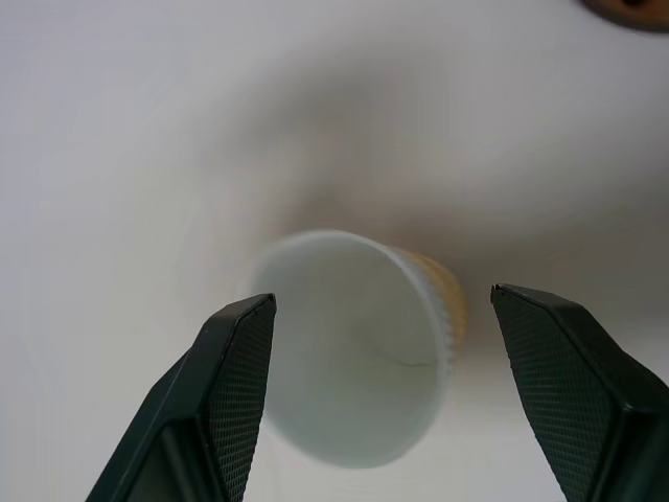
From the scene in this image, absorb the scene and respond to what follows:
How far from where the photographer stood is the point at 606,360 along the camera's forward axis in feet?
0.22

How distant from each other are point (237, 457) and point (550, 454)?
0.194 feet

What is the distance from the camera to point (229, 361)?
0.07 meters

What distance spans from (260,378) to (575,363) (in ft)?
0.20

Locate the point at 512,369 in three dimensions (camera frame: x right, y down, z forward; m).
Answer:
(0.042, 0.028, 0.097)

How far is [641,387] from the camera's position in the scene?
2.43 inches

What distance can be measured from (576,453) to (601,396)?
0.54 inches

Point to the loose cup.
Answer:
[360, 344]

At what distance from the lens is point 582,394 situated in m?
0.07

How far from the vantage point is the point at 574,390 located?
69mm

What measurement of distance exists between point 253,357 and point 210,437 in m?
0.03

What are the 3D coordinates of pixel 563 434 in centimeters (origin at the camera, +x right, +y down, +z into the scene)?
(4.1, 3.3, 7.3)

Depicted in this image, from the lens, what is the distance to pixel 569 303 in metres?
0.08

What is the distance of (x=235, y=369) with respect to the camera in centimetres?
7.3

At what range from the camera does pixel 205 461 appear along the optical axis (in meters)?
0.06
